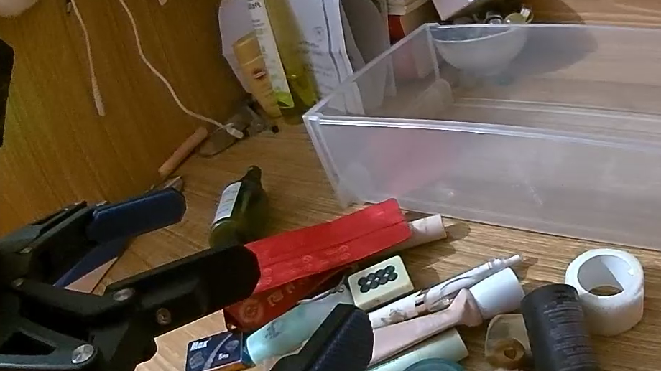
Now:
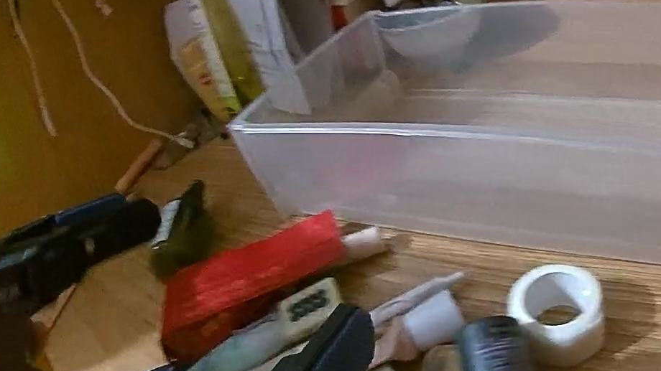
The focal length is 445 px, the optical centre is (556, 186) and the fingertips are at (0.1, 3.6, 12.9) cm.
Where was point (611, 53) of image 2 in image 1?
[646, 74]
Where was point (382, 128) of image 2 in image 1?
[446, 126]
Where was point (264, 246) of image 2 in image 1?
[329, 227]
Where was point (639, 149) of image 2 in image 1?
out of view
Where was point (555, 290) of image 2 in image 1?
[603, 270]
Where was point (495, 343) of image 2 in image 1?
[557, 305]
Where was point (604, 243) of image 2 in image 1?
[640, 236]
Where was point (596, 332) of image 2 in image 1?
[638, 304]
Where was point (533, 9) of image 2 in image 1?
[574, 32]
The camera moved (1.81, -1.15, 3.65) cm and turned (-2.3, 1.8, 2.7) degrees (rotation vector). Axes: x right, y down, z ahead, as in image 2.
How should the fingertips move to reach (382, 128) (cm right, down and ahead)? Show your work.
Same point in image 1: (446, 126)
Lens distortion: too large to triangulate
Depth by eye ≈ 18.6 cm
Right of the camera ≈ -7.7 cm
Down from the camera ≈ -2.6 cm
Offset = (right, down, depth) - fingertips = (-7.7, -2.6, 18.6) - (0.1, 3.6, 12.9) = (-7.8, -6.2, 5.7) cm
Would closing now pinch that exact spot? no
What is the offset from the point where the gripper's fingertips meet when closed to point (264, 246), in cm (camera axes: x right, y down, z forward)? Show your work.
Same point in image 1: (329, 227)
Lens distortion: too large to triangulate
Depth by eye ≈ 21.5 cm
Right of the camera ≈ -16.9 cm
Down from the camera ≈ 3.5 cm
Offset = (right, down, depth) - fingertips = (-16.9, 3.5, 21.5) - (0.1, 3.6, 12.9) = (-17.0, -0.1, 8.6) cm
Would closing now pinch that exact spot? no
